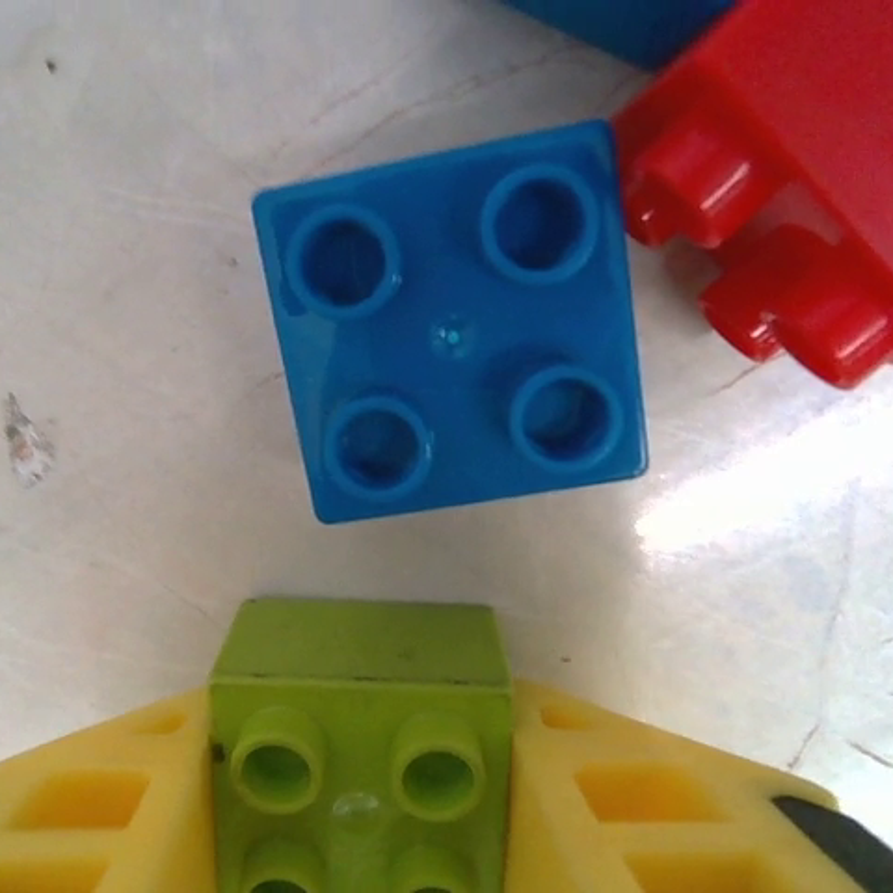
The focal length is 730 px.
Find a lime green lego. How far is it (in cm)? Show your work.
Pixel: (359, 652)
Opposite edges: (211, 745), (510, 745)
Apparent span = 510 - 211 = 299 px
True span: about 3.1 cm
Depth = focal length * true span / apparent span = 730 * 3.1 / 299 = 7.6 cm
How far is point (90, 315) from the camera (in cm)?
8.7
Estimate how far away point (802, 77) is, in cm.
4.8
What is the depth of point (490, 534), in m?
0.089
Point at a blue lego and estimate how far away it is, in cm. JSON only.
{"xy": [453, 317], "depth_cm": 6.4}
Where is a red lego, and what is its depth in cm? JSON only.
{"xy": [810, 186], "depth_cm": 5.0}
